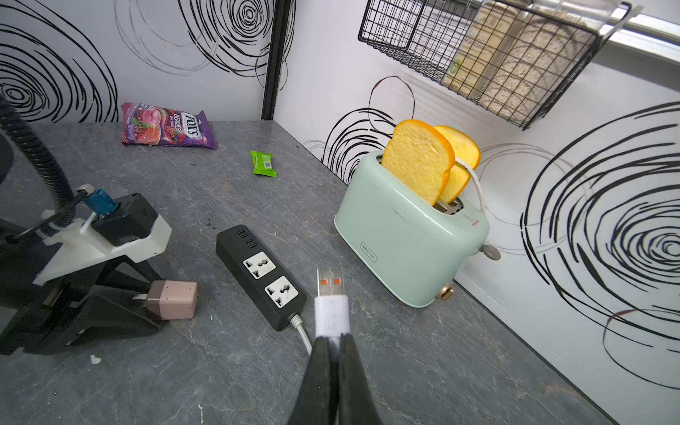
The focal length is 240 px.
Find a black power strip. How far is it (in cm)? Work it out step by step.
Location: (270, 287)
Edges: (227, 229), (293, 315)
Apparent size = sqrt((293 - 227)^2 + (315 - 229)^2) = 108 px
Real size: about 15.7 cm
Depth = focal length * real size / apparent size = 240 * 15.7 / 108 = 34.9 cm
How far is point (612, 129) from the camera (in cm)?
33.1
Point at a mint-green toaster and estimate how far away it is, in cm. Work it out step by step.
Location: (414, 241)
Edges: (343, 198), (460, 266)
Apparent size = sqrt((460 - 343)^2 + (266 - 198)^2) = 135 px
Real size: about 21.2 cm
Depth = focal length * real size / apparent size = 240 * 21.2 / 135 = 37.7 cm
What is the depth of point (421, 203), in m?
0.337
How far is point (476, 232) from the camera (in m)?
0.326
